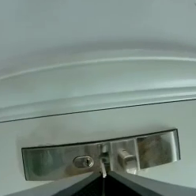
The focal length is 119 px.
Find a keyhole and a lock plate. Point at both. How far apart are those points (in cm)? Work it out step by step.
Keyhole: at (83, 162), depth ≈ 21.3 cm
Lock plate: at (152, 149), depth ≈ 21.9 cm
Offset across the image ≈ 13.7 cm
Depth offset = 21.9 - 21.3 = 0.6 cm
Straight-line distance = √(offset across the image² + depth offset²) = √(13.7² + 0.6²) = 13.7 cm
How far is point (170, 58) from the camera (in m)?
0.221
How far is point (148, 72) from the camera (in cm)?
22.3
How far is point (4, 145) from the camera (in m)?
0.216
